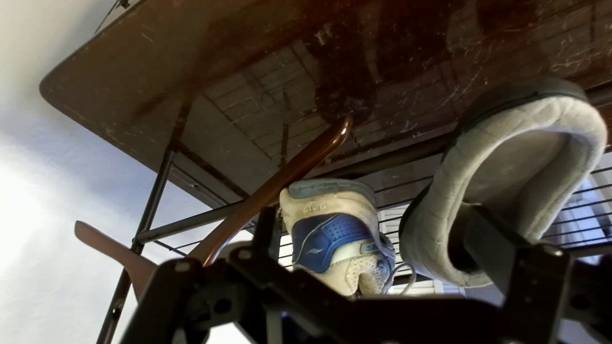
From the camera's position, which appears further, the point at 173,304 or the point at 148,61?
the point at 148,61

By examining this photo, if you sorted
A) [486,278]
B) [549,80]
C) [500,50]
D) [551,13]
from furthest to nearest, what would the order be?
[500,50] → [551,13] → [486,278] → [549,80]

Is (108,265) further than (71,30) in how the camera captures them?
No

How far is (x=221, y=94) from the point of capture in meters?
0.443

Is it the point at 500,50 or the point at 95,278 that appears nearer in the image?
the point at 500,50

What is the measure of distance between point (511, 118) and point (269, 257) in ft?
0.567

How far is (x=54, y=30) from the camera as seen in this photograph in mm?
753

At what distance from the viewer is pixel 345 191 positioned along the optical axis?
30.4 cm

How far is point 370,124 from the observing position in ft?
1.591

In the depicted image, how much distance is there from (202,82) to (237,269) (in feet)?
1.204

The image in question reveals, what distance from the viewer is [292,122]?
19.04 inches

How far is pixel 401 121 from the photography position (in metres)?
0.478

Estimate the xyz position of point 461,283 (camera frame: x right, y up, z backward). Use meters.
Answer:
(0.125, -0.089, -0.285)

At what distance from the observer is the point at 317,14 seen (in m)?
0.355

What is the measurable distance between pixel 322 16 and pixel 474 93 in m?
0.215

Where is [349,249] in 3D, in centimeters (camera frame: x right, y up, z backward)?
(3.4, -6.2, -28.7)

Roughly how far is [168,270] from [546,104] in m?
0.214

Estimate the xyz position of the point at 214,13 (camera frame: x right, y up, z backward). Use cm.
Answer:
(-9.5, 16.4, -35.7)

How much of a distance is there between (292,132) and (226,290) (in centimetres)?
40.0

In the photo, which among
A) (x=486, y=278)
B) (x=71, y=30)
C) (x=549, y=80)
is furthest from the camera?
(x=71, y=30)

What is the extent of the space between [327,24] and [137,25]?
7.84 inches

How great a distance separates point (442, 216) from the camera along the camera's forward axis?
0.874 feet

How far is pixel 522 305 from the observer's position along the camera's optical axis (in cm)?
8.3
